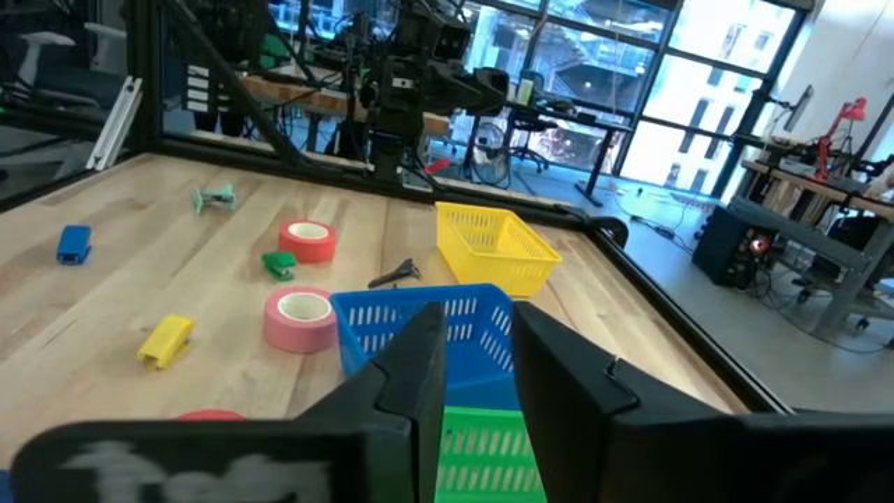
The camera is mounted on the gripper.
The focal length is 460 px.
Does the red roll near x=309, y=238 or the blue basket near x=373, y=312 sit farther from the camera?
the red roll
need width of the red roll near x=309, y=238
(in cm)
6.0 centimeters
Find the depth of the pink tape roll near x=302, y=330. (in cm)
35.0 centimeters
